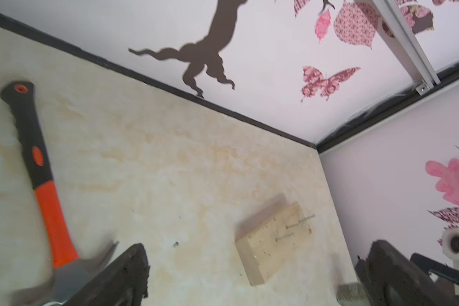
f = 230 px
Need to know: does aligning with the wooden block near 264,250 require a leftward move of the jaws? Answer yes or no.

No.

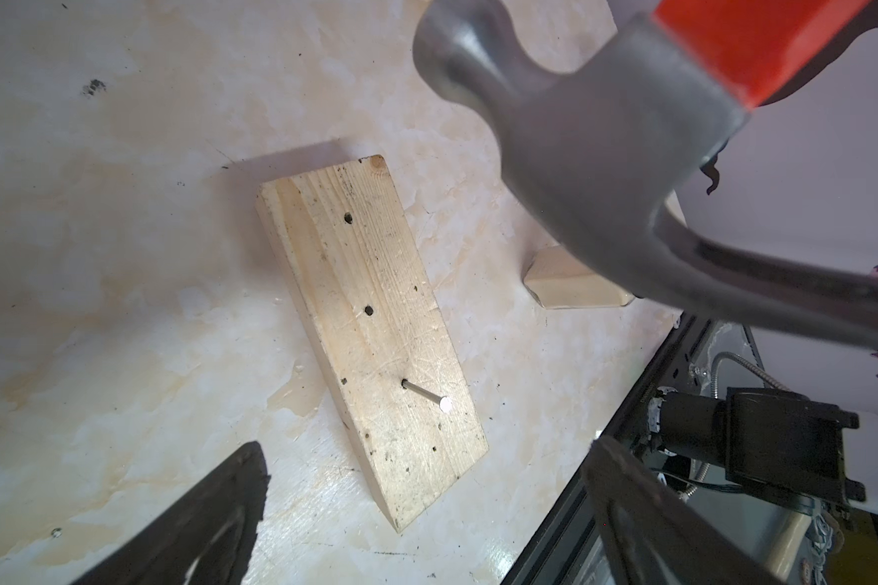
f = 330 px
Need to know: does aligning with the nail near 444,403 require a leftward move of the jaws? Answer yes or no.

No.

